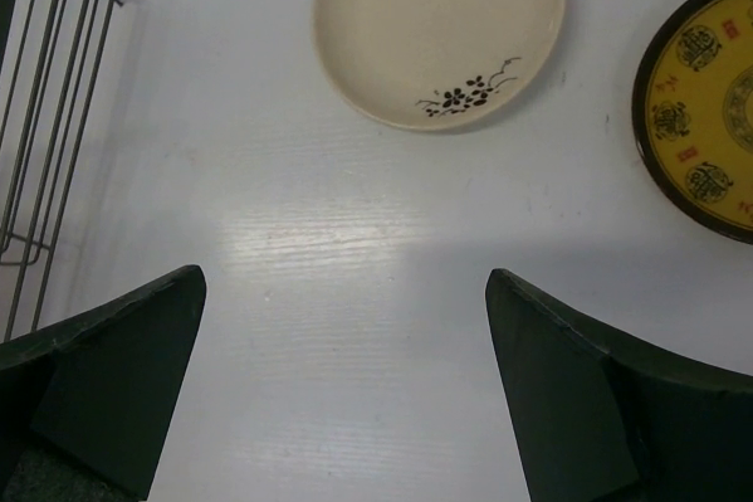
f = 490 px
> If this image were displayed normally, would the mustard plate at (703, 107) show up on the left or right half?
right
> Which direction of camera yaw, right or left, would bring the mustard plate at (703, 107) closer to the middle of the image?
right
